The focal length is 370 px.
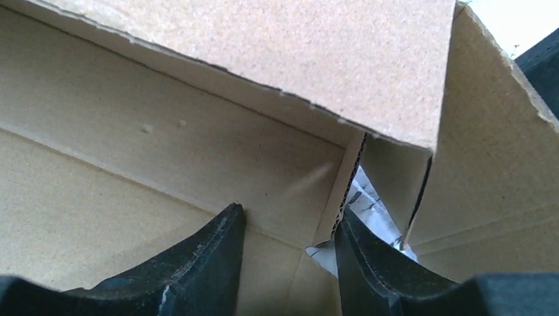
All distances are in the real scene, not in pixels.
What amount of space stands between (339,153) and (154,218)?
0.268 ft

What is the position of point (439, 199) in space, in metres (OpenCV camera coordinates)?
(0.058, 0.015, 0.130)

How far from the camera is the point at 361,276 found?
0.262 ft

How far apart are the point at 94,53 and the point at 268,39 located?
12.6cm

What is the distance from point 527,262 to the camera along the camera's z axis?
0.11 meters

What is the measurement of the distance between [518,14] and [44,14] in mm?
299

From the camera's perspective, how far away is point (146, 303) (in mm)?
58

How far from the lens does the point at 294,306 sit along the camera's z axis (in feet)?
0.46

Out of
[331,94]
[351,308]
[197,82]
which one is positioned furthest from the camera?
[197,82]

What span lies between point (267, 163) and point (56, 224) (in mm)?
82

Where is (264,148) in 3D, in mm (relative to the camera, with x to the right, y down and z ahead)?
(-6, -4, 163)

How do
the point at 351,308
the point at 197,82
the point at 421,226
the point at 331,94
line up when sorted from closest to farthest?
the point at 331,94 → the point at 351,308 → the point at 421,226 → the point at 197,82

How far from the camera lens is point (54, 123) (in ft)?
0.51

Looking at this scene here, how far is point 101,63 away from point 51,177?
54 millimetres

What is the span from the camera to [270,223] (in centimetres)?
15.1

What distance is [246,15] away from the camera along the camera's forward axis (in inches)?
3.02

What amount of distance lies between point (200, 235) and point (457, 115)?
3.27 inches

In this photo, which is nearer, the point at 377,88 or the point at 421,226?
the point at 377,88

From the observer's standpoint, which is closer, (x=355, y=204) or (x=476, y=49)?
(x=476, y=49)

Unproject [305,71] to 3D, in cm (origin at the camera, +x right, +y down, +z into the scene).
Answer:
(0.5, -1.7, 7.2)

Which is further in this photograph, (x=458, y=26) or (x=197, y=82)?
(x=197, y=82)

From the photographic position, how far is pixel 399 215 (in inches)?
5.69

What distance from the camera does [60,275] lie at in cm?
13.3
